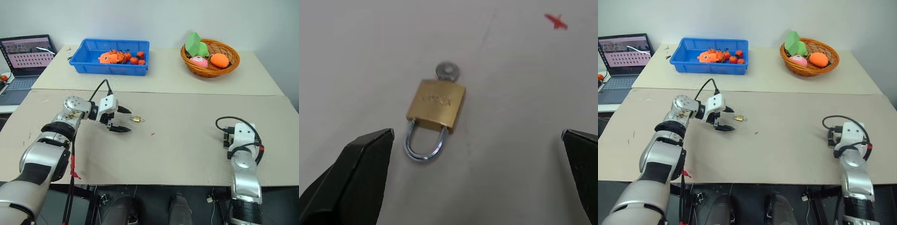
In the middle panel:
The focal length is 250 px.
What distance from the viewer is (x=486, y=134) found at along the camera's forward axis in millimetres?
113

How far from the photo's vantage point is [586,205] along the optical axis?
0.268 ft

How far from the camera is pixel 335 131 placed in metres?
0.121

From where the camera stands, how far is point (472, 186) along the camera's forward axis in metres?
0.102

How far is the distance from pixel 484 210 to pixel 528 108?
0.168 feet

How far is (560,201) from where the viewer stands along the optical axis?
95 mm

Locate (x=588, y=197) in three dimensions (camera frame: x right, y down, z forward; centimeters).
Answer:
(4.6, 2.8, 8.0)

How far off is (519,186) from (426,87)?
2.46 inches

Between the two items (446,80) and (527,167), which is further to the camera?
(446,80)

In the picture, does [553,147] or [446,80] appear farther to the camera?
[446,80]

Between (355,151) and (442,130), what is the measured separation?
0.157 ft

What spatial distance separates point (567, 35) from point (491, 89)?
5.5 cm

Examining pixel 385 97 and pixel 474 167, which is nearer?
pixel 474 167

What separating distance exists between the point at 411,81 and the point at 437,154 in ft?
0.141

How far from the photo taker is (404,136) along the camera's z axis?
0.377ft

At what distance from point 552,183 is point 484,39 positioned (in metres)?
0.084

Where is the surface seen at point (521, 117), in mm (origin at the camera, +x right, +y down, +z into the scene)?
(34, 2, 115)

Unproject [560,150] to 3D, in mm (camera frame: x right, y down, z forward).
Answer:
(48, 16, 106)

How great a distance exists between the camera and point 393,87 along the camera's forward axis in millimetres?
131

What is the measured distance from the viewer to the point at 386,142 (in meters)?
0.096

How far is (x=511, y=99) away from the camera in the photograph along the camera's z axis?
12.0 centimetres
